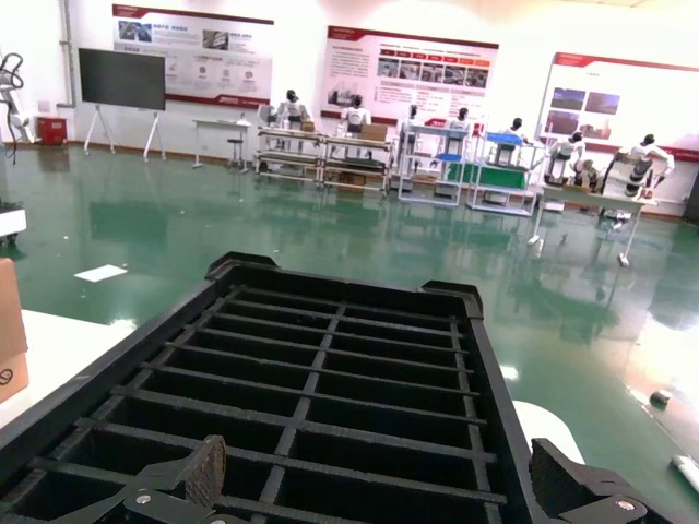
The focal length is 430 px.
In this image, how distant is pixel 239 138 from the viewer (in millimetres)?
6352

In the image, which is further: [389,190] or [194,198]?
[389,190]

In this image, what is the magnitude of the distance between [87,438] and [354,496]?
19.2cm

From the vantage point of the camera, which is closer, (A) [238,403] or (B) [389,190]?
(A) [238,403]

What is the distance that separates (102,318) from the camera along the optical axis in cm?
214.0

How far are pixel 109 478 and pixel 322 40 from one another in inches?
261.09

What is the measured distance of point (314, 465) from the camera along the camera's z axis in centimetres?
29.6

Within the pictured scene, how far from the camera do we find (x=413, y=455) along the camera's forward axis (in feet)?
1.049

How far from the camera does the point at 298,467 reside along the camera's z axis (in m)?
0.292

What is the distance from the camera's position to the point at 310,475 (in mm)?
291

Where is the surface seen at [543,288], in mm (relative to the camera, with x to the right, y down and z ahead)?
(1520, 190, 3384)

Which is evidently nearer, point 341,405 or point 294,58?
point 341,405

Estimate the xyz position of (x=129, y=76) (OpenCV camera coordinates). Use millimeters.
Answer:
(-3156, -2670, 6014)

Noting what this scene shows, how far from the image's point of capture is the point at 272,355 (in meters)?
0.442

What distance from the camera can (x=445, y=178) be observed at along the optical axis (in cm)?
591.0

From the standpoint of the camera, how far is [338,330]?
0.502 m

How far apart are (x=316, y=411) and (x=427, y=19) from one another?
21.423ft

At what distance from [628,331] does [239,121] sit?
5.541m

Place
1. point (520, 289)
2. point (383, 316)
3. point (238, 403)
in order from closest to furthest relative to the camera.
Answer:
point (238, 403), point (383, 316), point (520, 289)

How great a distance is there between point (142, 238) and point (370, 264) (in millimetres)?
1797

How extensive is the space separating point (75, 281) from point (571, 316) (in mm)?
3183

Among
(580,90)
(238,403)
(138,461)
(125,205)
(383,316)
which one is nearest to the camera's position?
(138,461)

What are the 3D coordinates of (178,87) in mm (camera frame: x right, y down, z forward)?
(-2551, -2608, 6256)
